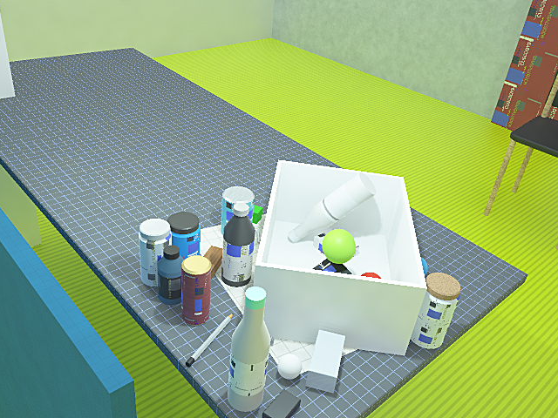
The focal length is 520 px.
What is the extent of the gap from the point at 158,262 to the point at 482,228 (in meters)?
1.990

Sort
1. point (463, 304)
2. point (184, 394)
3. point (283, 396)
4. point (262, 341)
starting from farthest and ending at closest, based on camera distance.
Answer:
point (184, 394) → point (463, 304) → point (283, 396) → point (262, 341)

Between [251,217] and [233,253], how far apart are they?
18.7 cm

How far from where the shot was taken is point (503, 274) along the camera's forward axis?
1231 millimetres

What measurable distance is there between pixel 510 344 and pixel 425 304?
1.169m

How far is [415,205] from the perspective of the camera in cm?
269.5

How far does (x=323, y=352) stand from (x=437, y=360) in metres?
1.049

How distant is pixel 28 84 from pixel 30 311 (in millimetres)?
1615

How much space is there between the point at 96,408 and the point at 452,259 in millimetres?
1001

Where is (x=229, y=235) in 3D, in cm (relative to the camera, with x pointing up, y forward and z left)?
(-5.3, 103.9, 9.7)

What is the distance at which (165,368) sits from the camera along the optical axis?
1.681 meters

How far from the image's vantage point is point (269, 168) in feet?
5.105

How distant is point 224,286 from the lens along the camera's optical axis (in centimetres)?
110.3

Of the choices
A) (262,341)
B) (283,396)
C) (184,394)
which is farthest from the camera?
(184,394)

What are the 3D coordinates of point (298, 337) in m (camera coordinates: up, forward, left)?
(-0.243, 0.988, -0.037)

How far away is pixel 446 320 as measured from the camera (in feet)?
3.154

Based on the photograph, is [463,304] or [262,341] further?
[463,304]

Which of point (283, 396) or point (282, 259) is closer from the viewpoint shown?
point (283, 396)

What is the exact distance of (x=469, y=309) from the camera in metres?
1.115

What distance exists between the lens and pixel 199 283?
94.3cm

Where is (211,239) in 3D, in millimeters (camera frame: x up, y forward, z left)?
(-73, 1233, 159)

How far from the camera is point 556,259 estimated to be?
2.409m
